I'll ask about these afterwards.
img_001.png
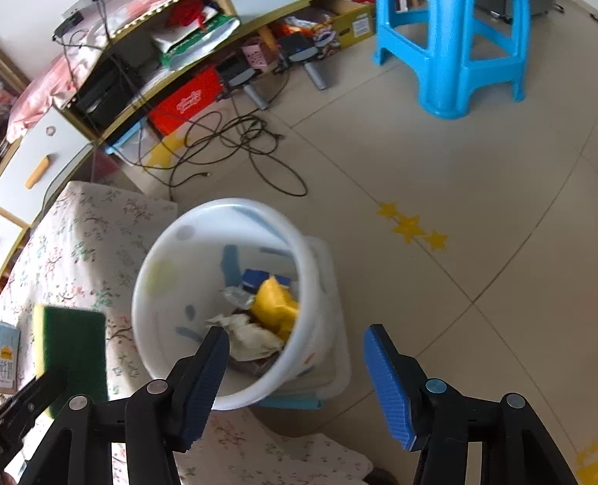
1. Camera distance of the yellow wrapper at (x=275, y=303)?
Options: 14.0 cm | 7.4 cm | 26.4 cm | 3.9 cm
26.4 cm
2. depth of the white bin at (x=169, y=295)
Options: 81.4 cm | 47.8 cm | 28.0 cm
28.0 cm
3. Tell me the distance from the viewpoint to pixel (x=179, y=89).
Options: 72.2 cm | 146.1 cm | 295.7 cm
72.2 cm
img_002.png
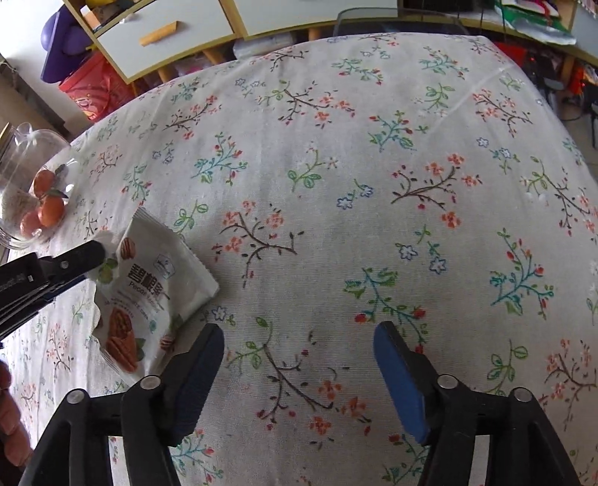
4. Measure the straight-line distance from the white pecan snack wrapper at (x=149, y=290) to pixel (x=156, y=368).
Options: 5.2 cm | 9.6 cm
5.2 cm
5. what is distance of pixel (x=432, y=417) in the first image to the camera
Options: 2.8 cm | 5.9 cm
5.9 cm
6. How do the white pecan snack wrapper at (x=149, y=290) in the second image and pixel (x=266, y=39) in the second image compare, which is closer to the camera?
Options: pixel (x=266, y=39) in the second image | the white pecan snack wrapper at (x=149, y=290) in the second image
the white pecan snack wrapper at (x=149, y=290) in the second image
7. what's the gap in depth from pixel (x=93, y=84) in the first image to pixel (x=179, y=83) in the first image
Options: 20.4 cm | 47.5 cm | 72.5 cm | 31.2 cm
20.4 cm
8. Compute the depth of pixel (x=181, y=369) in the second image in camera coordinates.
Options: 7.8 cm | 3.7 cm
7.8 cm
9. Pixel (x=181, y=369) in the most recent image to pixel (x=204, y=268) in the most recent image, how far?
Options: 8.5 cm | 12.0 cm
8.5 cm
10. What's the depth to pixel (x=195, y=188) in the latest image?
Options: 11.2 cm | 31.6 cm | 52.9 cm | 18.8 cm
18.8 cm
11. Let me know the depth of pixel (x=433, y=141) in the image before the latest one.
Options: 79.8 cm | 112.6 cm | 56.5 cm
56.5 cm
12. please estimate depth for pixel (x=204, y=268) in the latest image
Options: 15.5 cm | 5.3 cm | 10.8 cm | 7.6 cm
15.5 cm
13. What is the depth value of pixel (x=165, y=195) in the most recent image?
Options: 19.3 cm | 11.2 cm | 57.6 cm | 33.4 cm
19.3 cm
